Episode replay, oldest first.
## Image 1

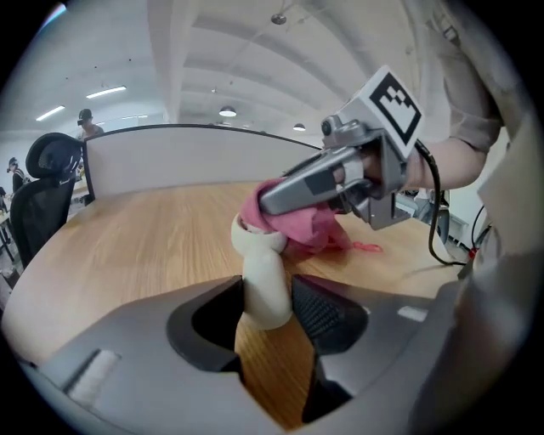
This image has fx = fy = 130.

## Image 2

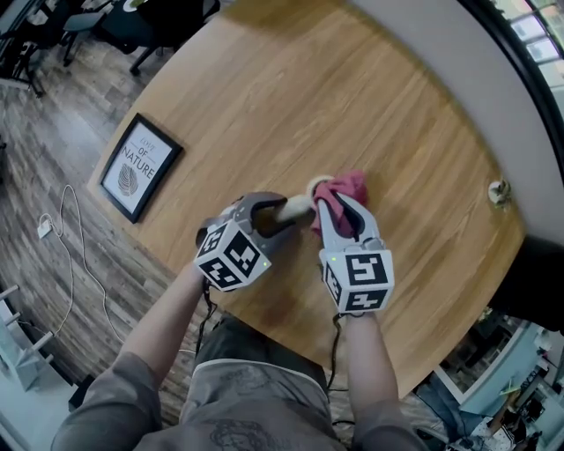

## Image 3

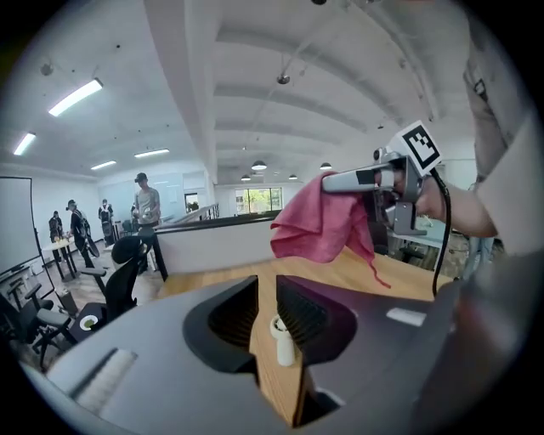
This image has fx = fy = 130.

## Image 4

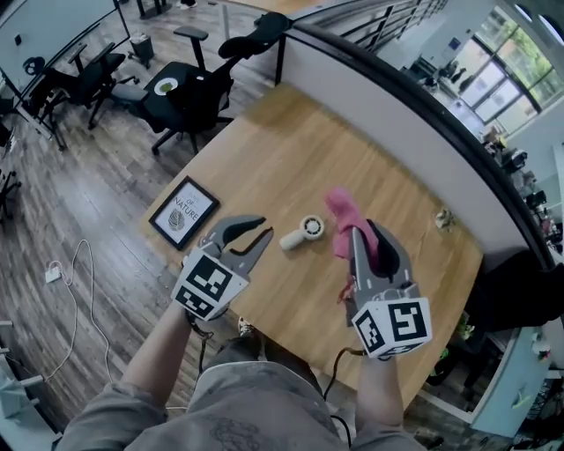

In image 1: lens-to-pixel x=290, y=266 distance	15.7 cm
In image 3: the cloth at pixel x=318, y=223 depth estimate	18.0 cm
